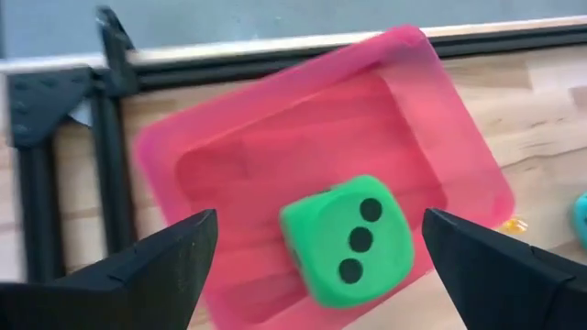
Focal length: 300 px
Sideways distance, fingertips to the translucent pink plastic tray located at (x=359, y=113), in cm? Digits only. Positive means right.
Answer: 5.5
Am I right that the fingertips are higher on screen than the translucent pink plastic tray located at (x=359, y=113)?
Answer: no
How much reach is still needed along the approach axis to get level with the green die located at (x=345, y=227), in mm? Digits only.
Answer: 78
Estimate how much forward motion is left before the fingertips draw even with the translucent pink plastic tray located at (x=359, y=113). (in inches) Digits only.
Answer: 8.3
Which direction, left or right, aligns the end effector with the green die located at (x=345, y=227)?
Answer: right
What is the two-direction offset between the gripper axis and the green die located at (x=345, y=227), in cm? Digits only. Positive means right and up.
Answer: 2.3, -5.1
